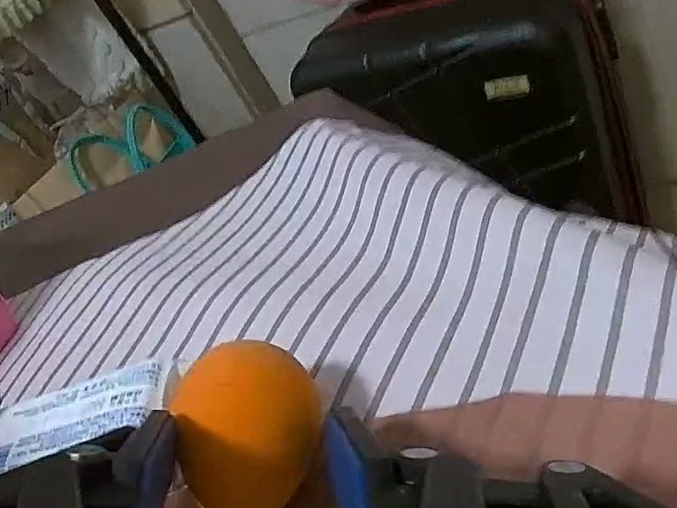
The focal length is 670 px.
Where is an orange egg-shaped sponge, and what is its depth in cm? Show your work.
Pixel: (246, 404)
Endpoints: (185, 480), (310, 376)
Apparent size = sqrt((310 - 185)**2 + (480 - 376)**2) = 163 px
Physical size ~ 3.5 cm
Distance from the camera = focal length * physical size / apparent size = 670 * 3.5 / 163 = 14.4 cm
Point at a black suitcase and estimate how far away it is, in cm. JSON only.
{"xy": [496, 68], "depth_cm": 61.0}
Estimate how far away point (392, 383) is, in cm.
18.1
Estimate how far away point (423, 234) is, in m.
0.217
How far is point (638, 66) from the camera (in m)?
0.732
